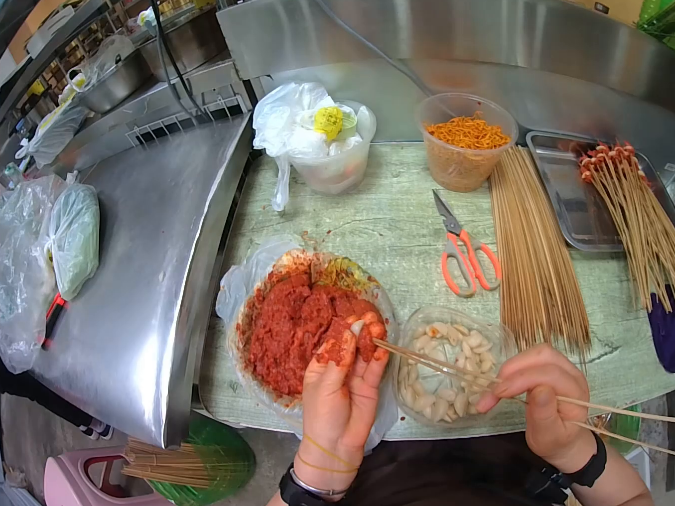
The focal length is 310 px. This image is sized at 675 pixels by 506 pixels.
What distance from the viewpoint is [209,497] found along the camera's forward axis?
587 millimetres

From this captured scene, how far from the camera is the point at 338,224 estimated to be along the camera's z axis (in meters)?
0.524

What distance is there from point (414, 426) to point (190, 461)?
61.8 centimetres

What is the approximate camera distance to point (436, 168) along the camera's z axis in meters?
0.498

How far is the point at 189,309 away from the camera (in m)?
0.393

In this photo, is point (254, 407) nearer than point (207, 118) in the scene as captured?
Yes

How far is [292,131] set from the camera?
0.454 metres

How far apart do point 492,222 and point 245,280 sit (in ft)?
1.358

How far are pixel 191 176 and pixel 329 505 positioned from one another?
1.700ft

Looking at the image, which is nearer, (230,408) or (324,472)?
(324,472)

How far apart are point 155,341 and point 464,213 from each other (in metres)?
0.516

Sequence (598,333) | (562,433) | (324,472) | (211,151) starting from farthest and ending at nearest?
(211,151), (598,333), (324,472), (562,433)

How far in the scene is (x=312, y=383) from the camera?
0.271m

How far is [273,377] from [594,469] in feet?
1.271

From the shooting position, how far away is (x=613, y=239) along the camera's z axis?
0.451 m

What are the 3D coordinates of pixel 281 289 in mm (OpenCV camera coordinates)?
(-76, 49, 409)

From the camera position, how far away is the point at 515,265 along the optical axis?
1.377 feet

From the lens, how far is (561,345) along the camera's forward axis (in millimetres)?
350

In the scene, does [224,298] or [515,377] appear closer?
[515,377]

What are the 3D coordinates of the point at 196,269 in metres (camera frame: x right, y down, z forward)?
(-0.205, 0.022, 0.410)

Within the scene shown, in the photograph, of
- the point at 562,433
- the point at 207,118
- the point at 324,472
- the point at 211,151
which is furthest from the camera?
the point at 207,118

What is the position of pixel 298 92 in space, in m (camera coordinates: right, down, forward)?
(-0.072, -0.270, 0.466)

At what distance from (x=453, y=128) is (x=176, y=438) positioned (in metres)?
0.632
